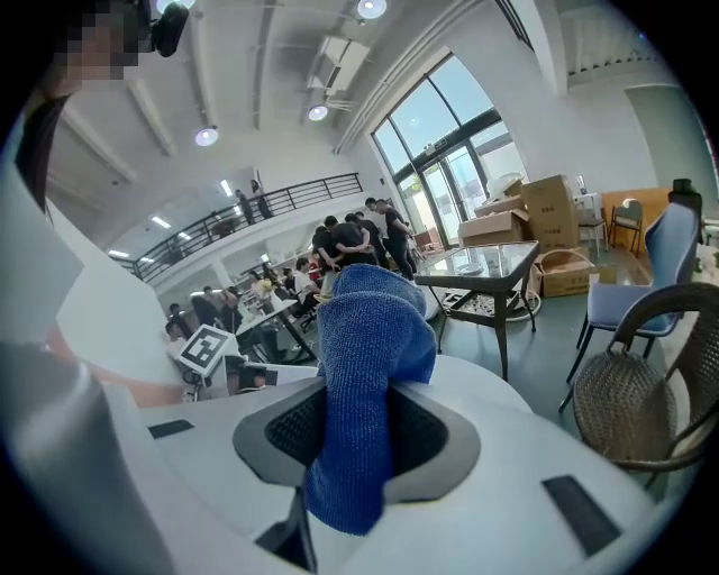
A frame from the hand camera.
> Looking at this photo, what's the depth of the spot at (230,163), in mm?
about 3683 millimetres
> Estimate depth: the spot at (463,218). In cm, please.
about 367.3 centimetres
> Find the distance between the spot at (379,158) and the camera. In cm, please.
about 443.4 centimetres
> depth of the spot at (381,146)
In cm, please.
about 441.1 centimetres
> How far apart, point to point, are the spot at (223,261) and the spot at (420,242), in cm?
about 559.2 centimetres
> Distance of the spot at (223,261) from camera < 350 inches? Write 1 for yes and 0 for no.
1
